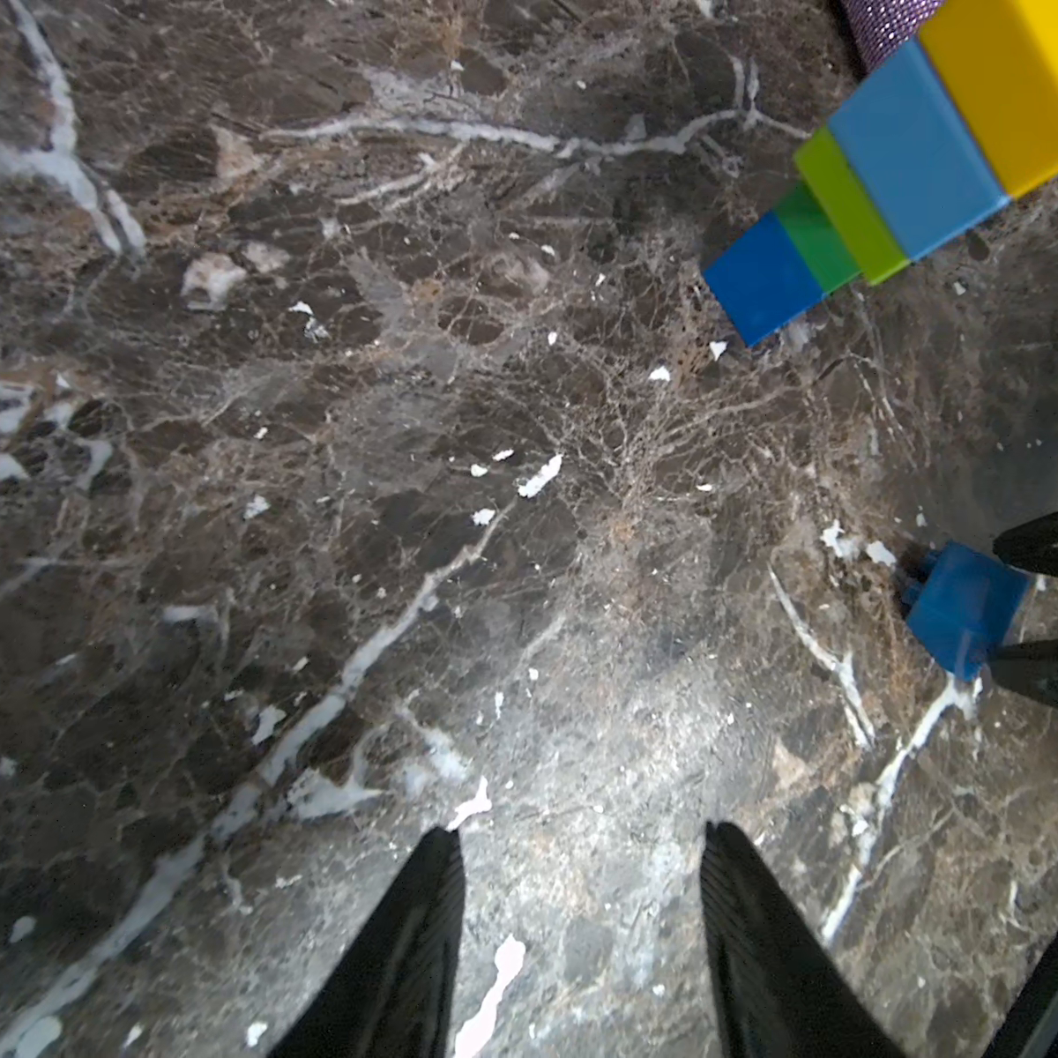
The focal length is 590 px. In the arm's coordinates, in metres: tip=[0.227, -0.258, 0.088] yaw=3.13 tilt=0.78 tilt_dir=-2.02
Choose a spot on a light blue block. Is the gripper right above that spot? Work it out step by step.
Light blue block: pixel (902, 134)
Where the gripper would land: (467, 769)
Gap right in the picture ≈ 0.051 m
Gap up in the picture ≈ 0.115 m
Picture right, in the arm's axes = (cos(yaw), sin(yaw)) = (cos(3.13), sin(3.13)) = (-1.000, 0.012)
Picture up, in the arm's axes = (-sin(yaw), cos(yaw)) = (-0.012, -1.000)
Move = gap right * picture right + gap up * picture up = 0.051 * (-1.000, 0.012) + 0.115 * (-0.012, -1.000) = (-0.052, -0.114) m
Target = tip + move = (0.227, -0.258) + (-0.052, -0.114) = (0.175, -0.372) m
Length of the move = sqrt((-0.052)^2 + (-0.114)^2) = 0.125 m
Lined up (within 0.02 m)? 0.125 >= 0.02, so no
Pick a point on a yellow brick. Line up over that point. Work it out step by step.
Yellow brick: pixel (1055, 71)
Where the gripper would land: (467, 769)
Gap right in the picture ≈ 0.056 m
Gap up in the picture ≈ 0.109 m
Picture right, in the arm's axes = (cos(yaw), sin(yaw)) = (cos(3.13), sin(3.13)) = (-1.000, 0.012)
Picture up, in the arm's axes = (-sin(yaw), cos(yaw)) = (-0.012, -1.000)
Move = gap right * picture right + gap up * picture up = 0.056 * (-1.000, 0.012) + 0.109 * (-0.012, -1.000) = (-0.057, -0.108) m
Target = tip + move = (0.227, -0.258) + (-0.057, -0.108) = (0.170, -0.366) m
Length of the move = sqrt((-0.057)^2 + (-0.108)^2) = 0.122 m
Already lined up (within 0.02 m)? 0.122 >= 0.02, so no
